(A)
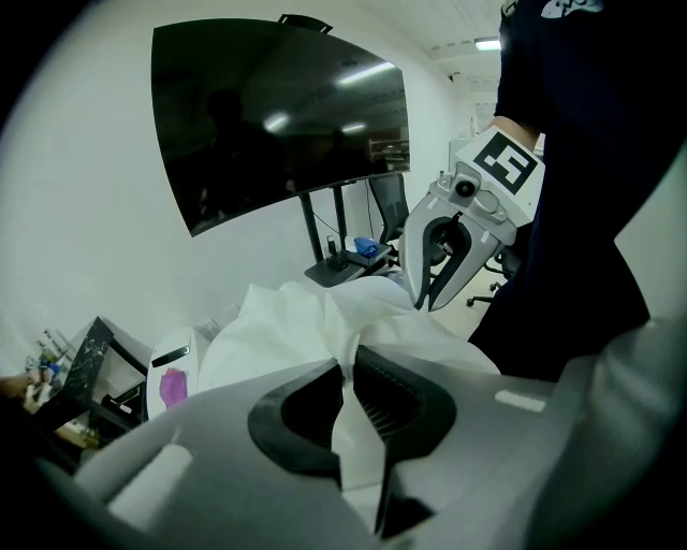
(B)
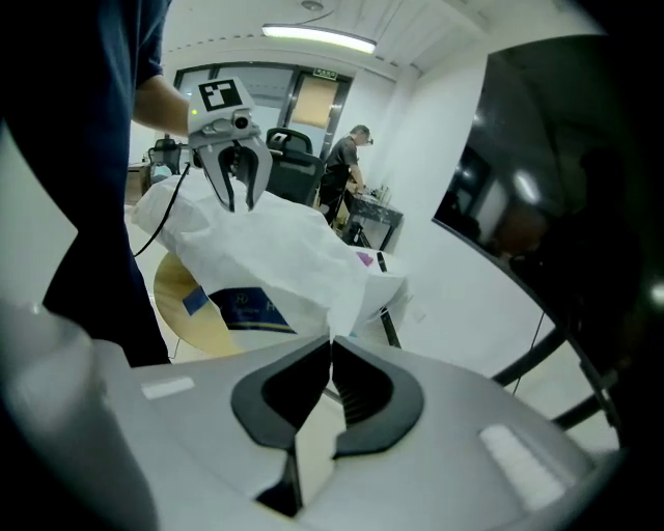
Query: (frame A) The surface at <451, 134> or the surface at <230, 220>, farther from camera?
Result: the surface at <451, 134>
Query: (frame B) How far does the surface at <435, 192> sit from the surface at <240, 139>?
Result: 51 inches
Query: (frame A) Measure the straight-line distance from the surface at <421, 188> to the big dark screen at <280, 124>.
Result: 78 inches
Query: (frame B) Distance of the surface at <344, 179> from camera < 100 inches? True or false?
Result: true
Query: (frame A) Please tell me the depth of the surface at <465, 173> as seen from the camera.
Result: 4 inches
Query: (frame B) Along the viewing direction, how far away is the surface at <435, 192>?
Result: 40 inches
